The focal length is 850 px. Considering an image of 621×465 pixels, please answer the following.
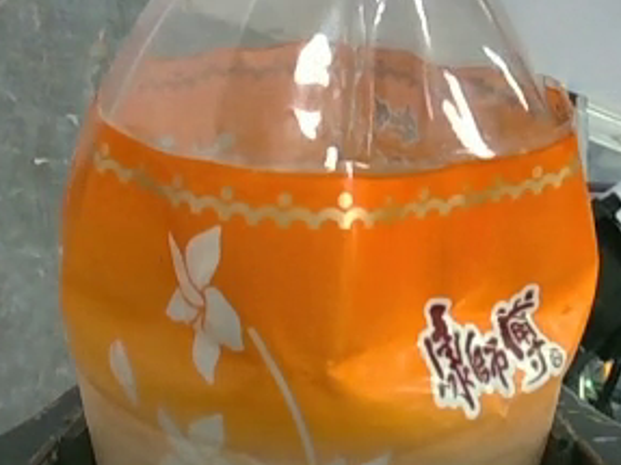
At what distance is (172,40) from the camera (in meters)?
0.089

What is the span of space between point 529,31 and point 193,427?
732mm

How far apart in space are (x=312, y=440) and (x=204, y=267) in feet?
0.066

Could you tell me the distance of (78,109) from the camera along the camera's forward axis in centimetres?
62.6

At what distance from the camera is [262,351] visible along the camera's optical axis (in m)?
0.081

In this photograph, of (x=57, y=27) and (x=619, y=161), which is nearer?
(x=57, y=27)

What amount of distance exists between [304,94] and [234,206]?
13 mm

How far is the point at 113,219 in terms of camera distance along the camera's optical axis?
0.086m

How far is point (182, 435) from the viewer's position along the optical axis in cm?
8.8

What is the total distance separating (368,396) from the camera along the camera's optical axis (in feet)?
0.265

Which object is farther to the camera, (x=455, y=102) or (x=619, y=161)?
(x=619, y=161)

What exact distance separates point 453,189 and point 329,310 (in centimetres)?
1.7

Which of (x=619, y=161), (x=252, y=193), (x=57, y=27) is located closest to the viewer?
(x=252, y=193)

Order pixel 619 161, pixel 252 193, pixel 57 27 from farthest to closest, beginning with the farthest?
pixel 619 161, pixel 57 27, pixel 252 193

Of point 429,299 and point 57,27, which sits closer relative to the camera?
point 429,299

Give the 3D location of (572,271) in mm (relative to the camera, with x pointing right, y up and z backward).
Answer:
(30, -4, -96)

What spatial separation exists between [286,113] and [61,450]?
1.85 inches

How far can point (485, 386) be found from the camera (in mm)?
87

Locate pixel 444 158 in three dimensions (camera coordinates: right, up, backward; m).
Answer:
(0.013, 0.007, -0.083)

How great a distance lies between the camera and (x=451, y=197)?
0.273 feet

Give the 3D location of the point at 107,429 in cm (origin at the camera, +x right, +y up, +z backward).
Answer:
(-2.3, -2.2, -9.6)

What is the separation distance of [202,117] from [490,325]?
0.118 ft

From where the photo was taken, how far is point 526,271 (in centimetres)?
9.0
